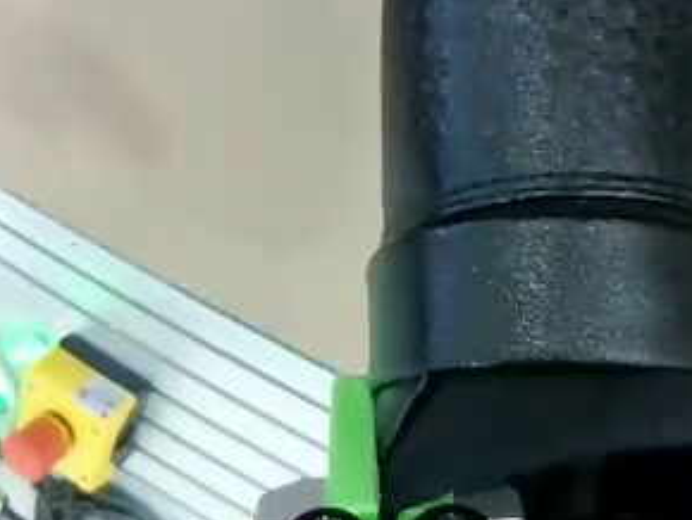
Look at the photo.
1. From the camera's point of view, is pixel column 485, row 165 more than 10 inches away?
Nope.
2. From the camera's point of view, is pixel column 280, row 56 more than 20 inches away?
Nope.
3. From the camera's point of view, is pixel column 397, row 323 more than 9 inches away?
Nope.
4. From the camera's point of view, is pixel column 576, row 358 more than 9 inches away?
Nope.
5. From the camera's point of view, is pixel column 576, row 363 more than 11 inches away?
Nope.
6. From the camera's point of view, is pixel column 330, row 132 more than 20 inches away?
Nope.
